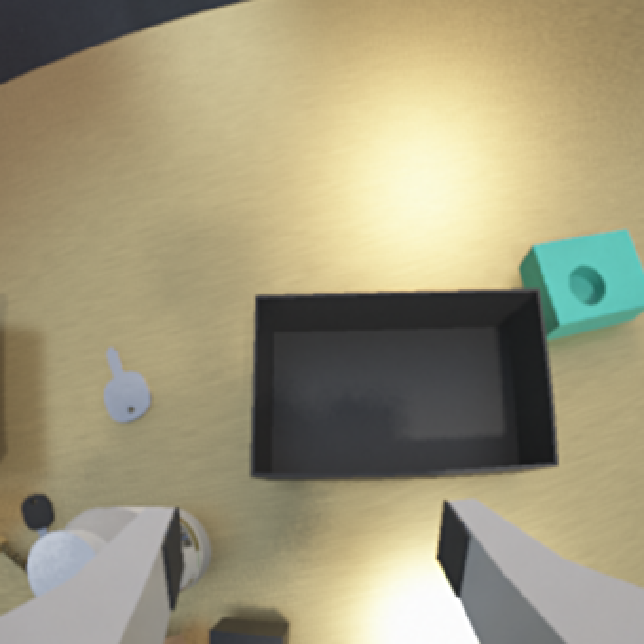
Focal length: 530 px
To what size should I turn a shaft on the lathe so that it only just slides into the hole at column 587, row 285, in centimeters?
2.3
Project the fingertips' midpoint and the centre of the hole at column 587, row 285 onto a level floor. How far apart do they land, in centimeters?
17.5
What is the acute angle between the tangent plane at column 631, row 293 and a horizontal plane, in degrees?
0
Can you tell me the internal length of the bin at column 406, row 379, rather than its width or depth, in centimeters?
12.8
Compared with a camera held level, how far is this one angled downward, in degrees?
71
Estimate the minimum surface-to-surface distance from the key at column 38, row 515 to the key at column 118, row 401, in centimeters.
6.2
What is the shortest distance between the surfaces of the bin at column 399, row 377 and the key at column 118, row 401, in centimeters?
6.6
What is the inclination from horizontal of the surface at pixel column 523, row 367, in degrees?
90
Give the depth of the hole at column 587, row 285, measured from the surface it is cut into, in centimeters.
1.4
